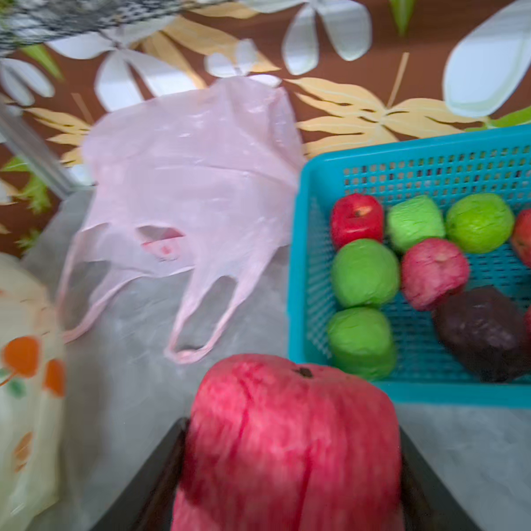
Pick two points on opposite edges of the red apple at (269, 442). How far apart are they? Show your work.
True size ≈ 5.2 cm
Opposite edges: (186, 442), (400, 442)
Size in pixels = 400 - 186 = 214 px
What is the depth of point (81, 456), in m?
0.340
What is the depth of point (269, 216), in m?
0.342
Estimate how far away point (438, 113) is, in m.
0.373
